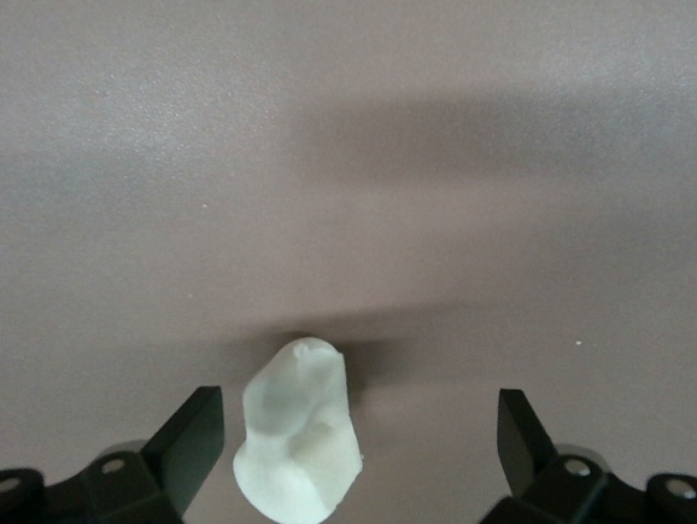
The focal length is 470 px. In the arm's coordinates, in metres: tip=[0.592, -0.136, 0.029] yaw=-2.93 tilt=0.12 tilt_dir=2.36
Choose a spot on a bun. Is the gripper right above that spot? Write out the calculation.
Bun: at (299, 442)
Spot straight below the gripper: (359, 371)
Offset right in the picture ≈ -0.021 m
Offset up in the picture ≈ -0.006 m
Picture right, in the arm's axes = (cos(yaw), sin(yaw)) = (cos(-2.93), sin(-2.93)) = (-0.978, -0.210)
Picture up, in the arm's axes = (-sin(yaw), cos(yaw)) = (0.210, -0.978)
Move = offset right × picture right + offset up × picture up = -0.021 × (-0.978, -0.210) + (-0.006) × (0.210, -0.978) = (0.019, 0.010) m
Target = tip + move = (0.592, -0.136) + (0.019, 0.010) = (0.611, -0.126) m
Length of the move = √(0.019² + 0.010²) = 0.021 m
Lined up (within 0.02 m)? 0.021 ≥ 0.02, so no
